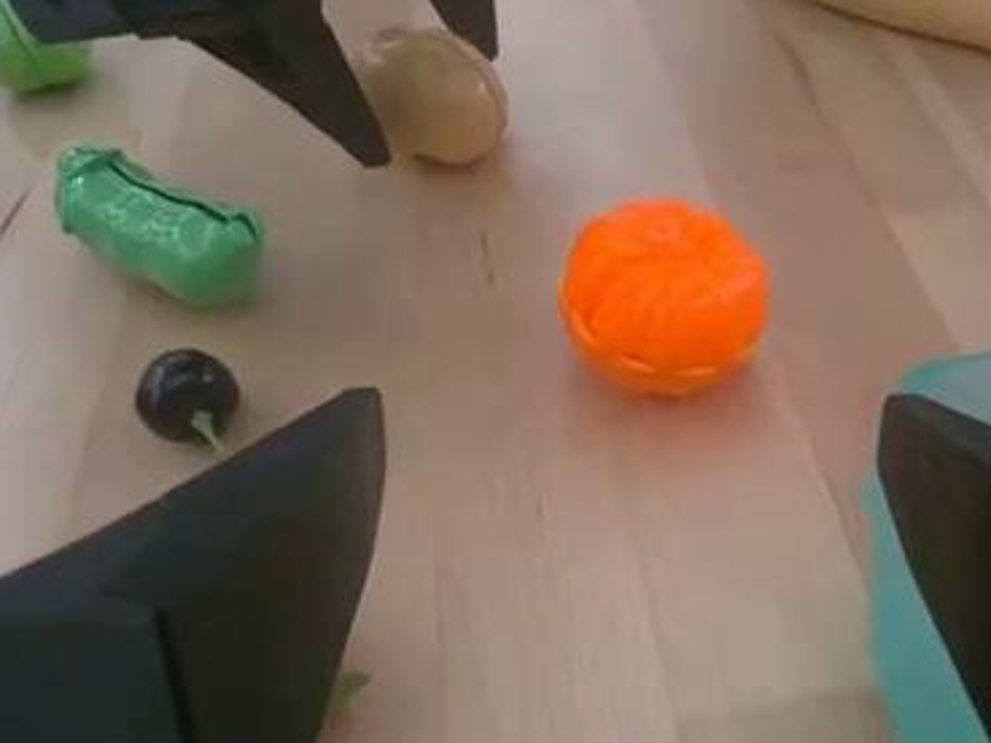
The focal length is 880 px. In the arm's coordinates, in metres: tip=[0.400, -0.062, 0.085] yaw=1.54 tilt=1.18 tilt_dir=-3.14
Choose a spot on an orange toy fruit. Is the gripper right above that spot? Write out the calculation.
Orange toy fruit: at (669, 273)
Spot straight below the gripper: (645, 740)
Offset right in the image ≈ 0.013 m
Offset up in the image ≈ 0.092 m
Image right, in the arm's axes = (cos(yaw), sin(yaw)) = (cos(1.54), sin(1.54)) = (0.031, 1.000)
Image up, in the arm's axes = (-sin(yaw), cos(yaw)) = (-1.000, 0.031)
Move = offset right × image right + offset up × image up = 0.013 × (0.031, 1.000) + 0.092 × (-1.000, 0.031) = (-0.092, 0.016) m
New position = tip + move = (0.400, -0.062) + (-0.092, 0.016) = (0.308, -0.046) m
Distance to move = √((-0.092)² + 0.016²) = 0.093 m
Lined up (within 0.02 m)? 0.093 ≥ 0.02, so no
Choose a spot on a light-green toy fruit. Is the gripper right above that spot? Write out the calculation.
Light-green toy fruit: at (28, 65)
Spot straight below the gripper: (645, 740)
Offset right in the image ≈ -0.222 m
Offset up in the image ≈ 0.243 m
Image right, in the arm's axes = (cos(yaw), sin(yaw)) = (cos(1.54), sin(1.54)) = (0.031, 1.000)
Image up, in the arm's axes = (-sin(yaw), cos(yaw)) = (-1.000, 0.031)
Move = offset right × image right + offset up × image up = -0.222 × (0.031, 1.000) + 0.243 × (-1.000, 0.031) = (-0.250, -0.214) m
New position = tip + move = (0.400, -0.062) + (-0.250, -0.214) = (0.150, -0.276) m
Distance to move = √((-0.250)² + (-0.214)²) = 0.329 m
Lined up (within 0.02 m)? 0.329 ≥ 0.02, so no
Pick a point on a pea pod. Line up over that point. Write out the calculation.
Pea pod: at (176, 240)
Spot straight below the gripper: (645, 740)
Offset right in the image ≈ -0.123 m
Offset up in the image ≈ 0.125 m
Image right, in the arm's axes = (cos(yaw), sin(yaw)) = (cos(1.54), sin(1.54)) = (0.031, 1.000)
Image up, in the arm's axes = (-sin(yaw), cos(yaw)) = (-1.000, 0.031)
Move = offset right × image right + offset up × image up = -0.123 × (0.031, 1.000) + 0.125 × (-1.000, 0.031) = (-0.129, -0.119) m
New position = tip + move = (0.400, -0.062) + (-0.129, -0.119) = (0.271, -0.181) m
Distance to move = √((-0.129)² + (-0.119)²) = 0.176 m
Already lined up (within 0.02 m)? 0.176 ≥ 0.02, so no
